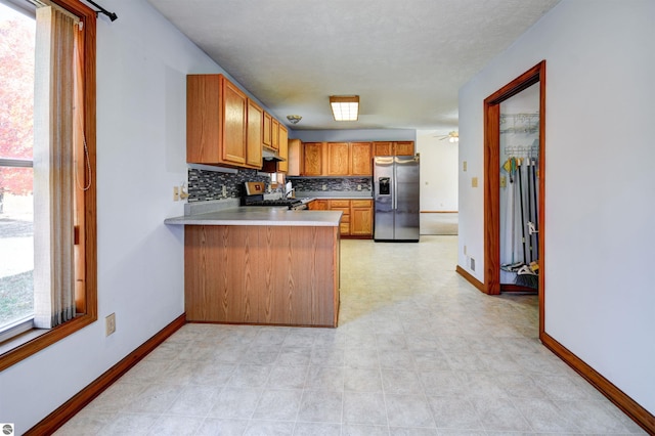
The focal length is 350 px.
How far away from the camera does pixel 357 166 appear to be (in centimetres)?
731

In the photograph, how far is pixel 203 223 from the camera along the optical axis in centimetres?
247

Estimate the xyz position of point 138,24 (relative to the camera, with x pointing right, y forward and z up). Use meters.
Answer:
(-1.19, 2.21, 1.22)

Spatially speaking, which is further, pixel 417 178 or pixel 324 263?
pixel 417 178

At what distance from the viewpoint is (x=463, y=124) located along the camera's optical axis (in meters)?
4.24

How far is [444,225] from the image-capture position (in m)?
9.33

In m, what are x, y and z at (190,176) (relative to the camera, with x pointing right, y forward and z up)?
(-1.16, 2.97, 0.35)

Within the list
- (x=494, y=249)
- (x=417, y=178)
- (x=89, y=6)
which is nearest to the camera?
(x=89, y=6)

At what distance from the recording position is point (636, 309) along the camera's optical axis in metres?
1.66

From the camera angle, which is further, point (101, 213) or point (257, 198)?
point (257, 198)

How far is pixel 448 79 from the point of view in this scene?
13.0 ft

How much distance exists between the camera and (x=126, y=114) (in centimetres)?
209

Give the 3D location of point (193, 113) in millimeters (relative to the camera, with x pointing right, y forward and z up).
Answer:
(-1070, 2807, 840)

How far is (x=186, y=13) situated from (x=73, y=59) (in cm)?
104

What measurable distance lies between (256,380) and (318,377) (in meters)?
0.35

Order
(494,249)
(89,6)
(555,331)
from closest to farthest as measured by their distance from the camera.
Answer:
1. (89,6)
2. (555,331)
3. (494,249)

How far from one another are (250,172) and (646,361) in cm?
425

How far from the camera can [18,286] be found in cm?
154

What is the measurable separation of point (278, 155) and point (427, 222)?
644cm

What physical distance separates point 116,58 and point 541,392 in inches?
116

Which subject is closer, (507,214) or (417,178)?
(507,214)

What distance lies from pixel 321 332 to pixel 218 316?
0.84 m

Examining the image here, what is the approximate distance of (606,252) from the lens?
187cm
